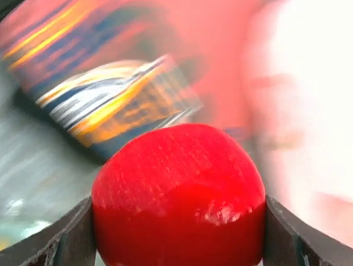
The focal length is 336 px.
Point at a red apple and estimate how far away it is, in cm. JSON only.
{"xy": [179, 215], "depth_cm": 11.4}
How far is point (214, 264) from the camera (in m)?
0.119
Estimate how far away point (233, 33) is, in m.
0.374
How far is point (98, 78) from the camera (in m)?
0.319
